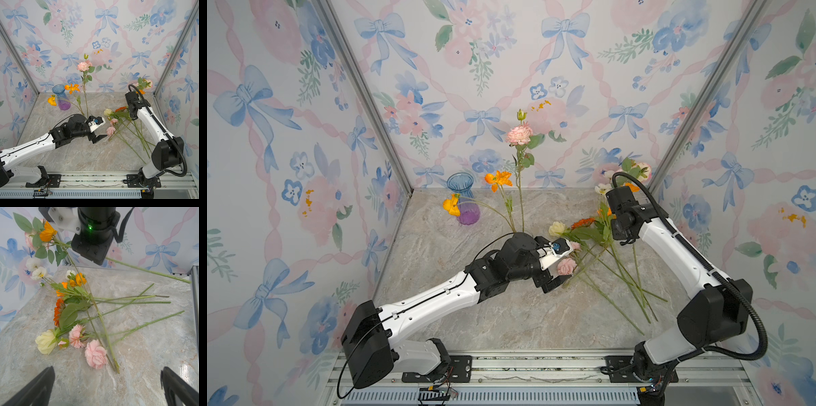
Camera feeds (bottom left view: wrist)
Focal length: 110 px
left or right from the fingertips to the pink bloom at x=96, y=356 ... left
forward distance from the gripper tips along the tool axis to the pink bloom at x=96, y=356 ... 155 millimetres
